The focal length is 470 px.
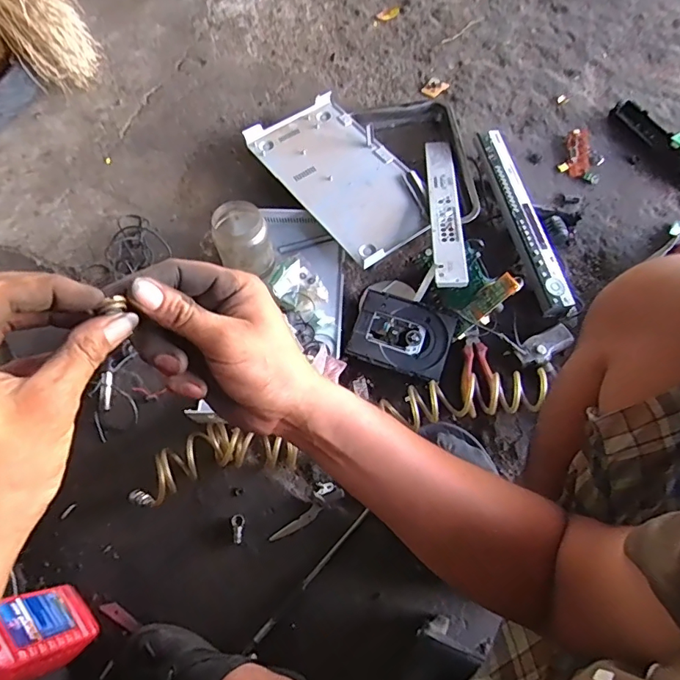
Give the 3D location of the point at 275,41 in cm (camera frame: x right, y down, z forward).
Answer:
(-16.8, -78.6, 121.7)

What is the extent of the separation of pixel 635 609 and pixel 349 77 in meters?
1.199

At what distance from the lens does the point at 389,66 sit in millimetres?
1153

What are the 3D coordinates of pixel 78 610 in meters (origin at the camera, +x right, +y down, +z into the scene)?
(-0.398, 0.412, 0.739)

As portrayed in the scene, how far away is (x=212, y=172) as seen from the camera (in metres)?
1.056

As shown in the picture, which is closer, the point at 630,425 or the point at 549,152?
the point at 630,425

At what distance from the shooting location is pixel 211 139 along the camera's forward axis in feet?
3.613

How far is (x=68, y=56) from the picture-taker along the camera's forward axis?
112.5 cm

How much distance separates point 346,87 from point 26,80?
0.771 metres

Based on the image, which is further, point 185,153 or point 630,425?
point 185,153

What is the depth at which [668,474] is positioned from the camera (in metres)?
0.329

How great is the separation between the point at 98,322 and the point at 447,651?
534mm

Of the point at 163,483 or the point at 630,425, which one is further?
the point at 163,483

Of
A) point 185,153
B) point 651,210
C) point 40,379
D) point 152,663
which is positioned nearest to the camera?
point 40,379

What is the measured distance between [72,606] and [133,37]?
4.367ft

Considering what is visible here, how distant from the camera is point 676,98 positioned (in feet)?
3.469

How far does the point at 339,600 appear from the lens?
720 millimetres

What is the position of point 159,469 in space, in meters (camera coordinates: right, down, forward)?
(-0.282, 0.201, 0.749)

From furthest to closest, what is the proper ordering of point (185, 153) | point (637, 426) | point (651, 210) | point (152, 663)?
point (185, 153) → point (651, 210) → point (152, 663) → point (637, 426)

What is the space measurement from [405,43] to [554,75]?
0.379 meters

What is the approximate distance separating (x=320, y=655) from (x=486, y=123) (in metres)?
1.091

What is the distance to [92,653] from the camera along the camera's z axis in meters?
0.727

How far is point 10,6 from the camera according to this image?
1.016 meters
